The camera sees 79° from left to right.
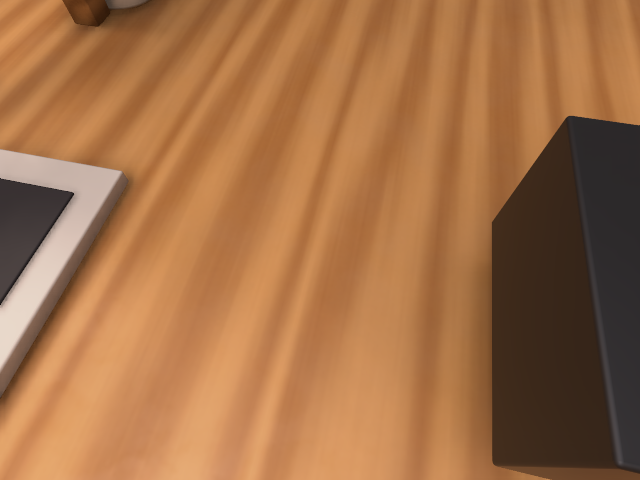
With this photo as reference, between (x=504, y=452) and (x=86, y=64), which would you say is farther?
(x=86, y=64)

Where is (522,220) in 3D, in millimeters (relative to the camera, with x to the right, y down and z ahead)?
(105, -10, 199)

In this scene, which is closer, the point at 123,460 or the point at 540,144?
the point at 123,460

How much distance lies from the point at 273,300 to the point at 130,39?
35.2 centimetres

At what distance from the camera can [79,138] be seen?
350mm

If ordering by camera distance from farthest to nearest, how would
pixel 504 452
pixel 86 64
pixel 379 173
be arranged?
1. pixel 86 64
2. pixel 379 173
3. pixel 504 452

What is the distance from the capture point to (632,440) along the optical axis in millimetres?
107

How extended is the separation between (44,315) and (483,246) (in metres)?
0.316

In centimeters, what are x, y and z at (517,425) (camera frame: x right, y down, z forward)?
(8.4, 7.9, 16.4)

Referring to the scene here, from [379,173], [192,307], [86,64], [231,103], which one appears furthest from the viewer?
[86,64]

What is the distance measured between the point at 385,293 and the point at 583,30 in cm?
39.9

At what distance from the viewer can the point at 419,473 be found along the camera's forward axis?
0.718ft

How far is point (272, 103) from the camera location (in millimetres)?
372

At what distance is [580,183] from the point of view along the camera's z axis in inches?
6.01

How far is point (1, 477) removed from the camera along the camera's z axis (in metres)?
0.219

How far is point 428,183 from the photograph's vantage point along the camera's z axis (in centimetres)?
32.3

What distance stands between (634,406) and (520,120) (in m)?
0.310

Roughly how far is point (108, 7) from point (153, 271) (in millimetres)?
358

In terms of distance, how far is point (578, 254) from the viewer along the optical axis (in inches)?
5.60

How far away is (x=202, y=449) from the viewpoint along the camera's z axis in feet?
0.739

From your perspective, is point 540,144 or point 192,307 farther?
point 540,144

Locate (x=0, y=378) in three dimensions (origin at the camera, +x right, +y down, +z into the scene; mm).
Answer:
(-196, 85, 236)

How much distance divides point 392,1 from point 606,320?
0.457 meters
